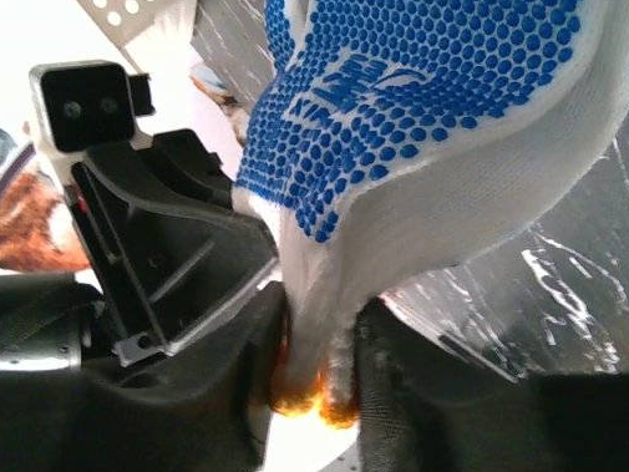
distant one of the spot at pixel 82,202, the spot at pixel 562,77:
spot at pixel 82,202
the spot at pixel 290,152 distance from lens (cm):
12
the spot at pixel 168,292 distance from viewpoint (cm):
20
